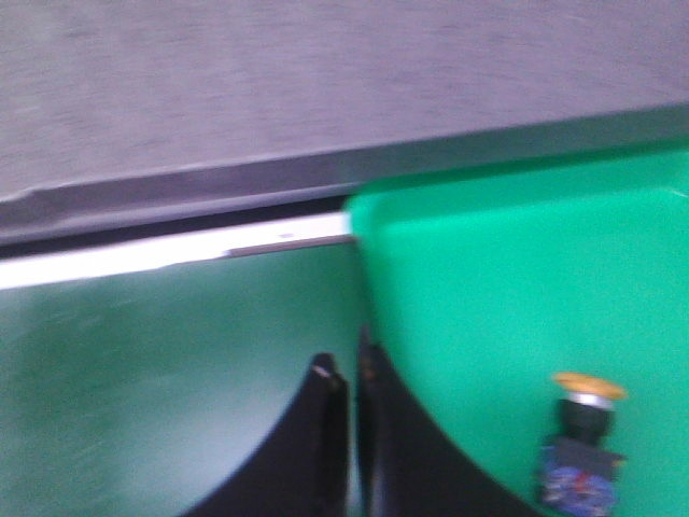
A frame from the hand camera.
[request] Is the camera more than 50 cm away from the bright green bin seen at x=517, y=280?
(a) Yes
(b) No
[reply] (b) No
[request] Estimate depth: the button seen at x=581, y=442.
(a) 14 cm
(b) 29 cm
[reply] (b) 29 cm
[request] Is the camera more than 50 cm away from the spot at pixel x=57, y=458?
(a) Yes
(b) No
[reply] (b) No
[request] Who's closer to the camera, the spot at pixel x=84, y=68 or the spot at pixel x=301, y=352?
(a) the spot at pixel x=84, y=68
(b) the spot at pixel x=301, y=352
[reply] (b) the spot at pixel x=301, y=352
